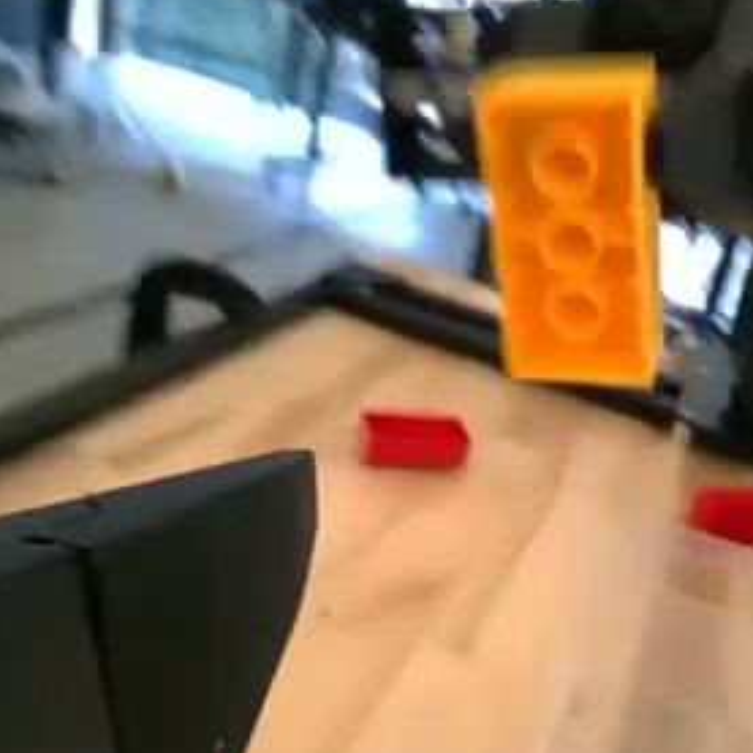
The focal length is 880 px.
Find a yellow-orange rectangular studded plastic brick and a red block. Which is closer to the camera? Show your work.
Yellow-orange rectangular studded plastic brick: at (561, 110), depth ≈ 17.2 cm
Red block: at (409, 441), depth ≈ 53.2 cm
Compare the depths: 17.2 < 53.2
Closer to the camera: yellow-orange rectangular studded plastic brick
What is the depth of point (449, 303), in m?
0.788
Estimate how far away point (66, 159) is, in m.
3.793
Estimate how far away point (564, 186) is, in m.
0.179
